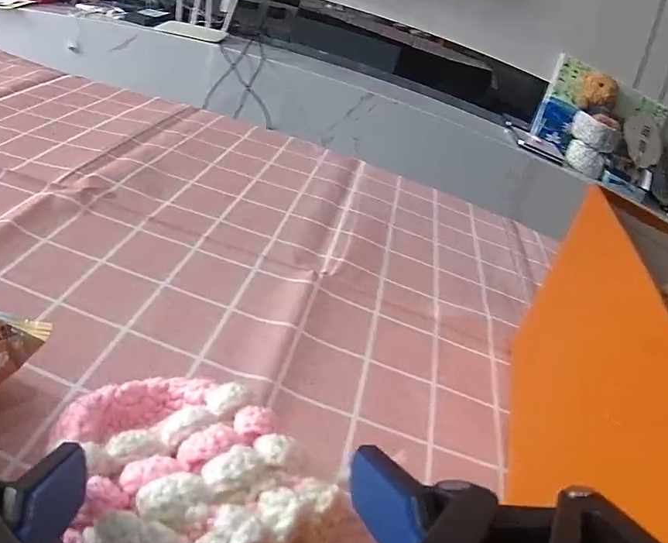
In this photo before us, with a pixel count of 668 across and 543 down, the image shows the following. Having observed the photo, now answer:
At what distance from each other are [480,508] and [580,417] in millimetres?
139

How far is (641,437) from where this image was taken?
15.3cm

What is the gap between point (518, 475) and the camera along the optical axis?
0.243 metres

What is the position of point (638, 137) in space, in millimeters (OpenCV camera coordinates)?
(922, -405, 1532)

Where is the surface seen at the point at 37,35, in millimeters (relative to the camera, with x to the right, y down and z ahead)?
(-881, -762, 1530)

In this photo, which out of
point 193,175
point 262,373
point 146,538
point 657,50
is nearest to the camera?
point 146,538

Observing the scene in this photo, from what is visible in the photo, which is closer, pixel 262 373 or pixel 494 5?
pixel 262 373

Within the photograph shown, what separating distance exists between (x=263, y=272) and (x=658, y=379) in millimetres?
232

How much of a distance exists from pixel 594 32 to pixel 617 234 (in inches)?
62.56

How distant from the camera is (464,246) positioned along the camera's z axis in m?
0.472

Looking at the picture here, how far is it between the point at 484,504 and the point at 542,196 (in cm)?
153.7

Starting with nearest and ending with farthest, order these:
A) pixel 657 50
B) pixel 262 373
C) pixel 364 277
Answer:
pixel 262 373
pixel 364 277
pixel 657 50

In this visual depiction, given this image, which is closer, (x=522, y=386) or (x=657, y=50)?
(x=522, y=386)

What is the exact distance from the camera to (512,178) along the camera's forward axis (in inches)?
59.11

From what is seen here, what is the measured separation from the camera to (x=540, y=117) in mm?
1641

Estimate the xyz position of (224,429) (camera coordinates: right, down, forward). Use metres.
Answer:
(-0.035, 0.051, 0.180)

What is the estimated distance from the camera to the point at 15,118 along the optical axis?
44.4cm

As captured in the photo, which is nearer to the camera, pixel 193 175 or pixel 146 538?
pixel 146 538

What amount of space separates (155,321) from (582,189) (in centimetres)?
145.0

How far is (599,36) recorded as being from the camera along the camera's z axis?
4.950 ft

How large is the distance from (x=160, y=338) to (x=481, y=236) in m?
0.327

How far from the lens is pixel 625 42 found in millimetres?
1493

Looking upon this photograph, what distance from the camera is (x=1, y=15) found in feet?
4.961
